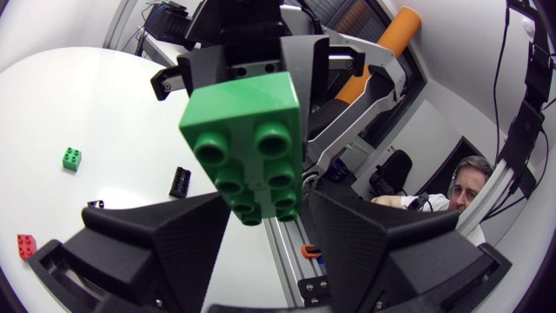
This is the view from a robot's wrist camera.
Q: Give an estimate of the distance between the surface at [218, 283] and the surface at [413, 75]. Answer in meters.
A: roughly 4.119m
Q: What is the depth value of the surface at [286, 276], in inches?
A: roughly 11.8in
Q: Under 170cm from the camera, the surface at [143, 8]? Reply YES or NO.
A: YES
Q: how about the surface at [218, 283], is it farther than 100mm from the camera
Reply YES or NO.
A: YES
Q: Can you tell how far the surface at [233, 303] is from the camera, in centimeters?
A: roughly 22.1cm
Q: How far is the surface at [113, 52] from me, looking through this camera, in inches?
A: roughly 21.5in
